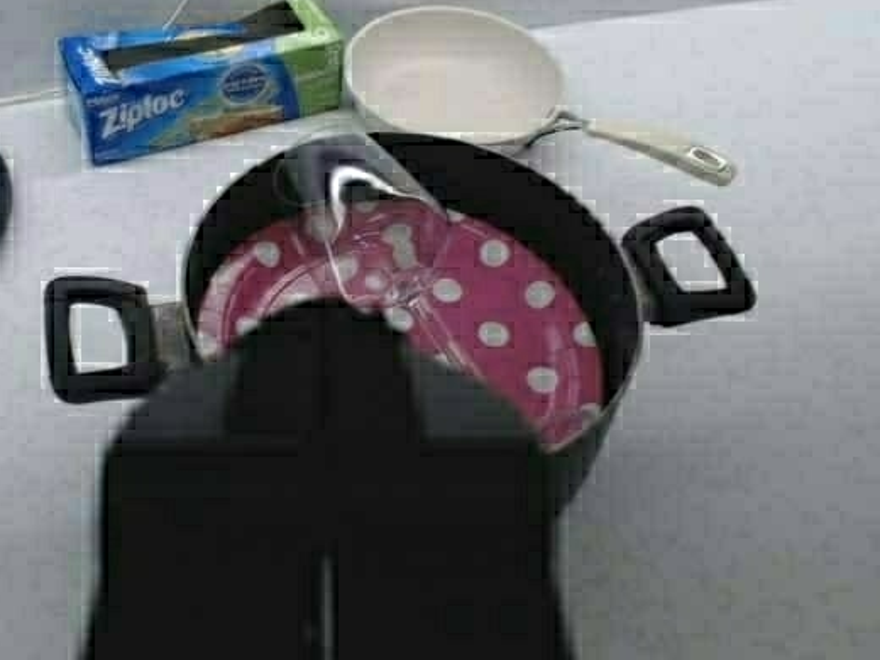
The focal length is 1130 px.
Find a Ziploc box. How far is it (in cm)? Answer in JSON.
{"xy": [163, 88], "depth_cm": 72.2}
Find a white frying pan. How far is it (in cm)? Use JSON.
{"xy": [449, 71], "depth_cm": 82.8}
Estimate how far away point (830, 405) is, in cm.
65.2
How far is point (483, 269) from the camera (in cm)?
64.1
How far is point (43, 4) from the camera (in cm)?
73.5
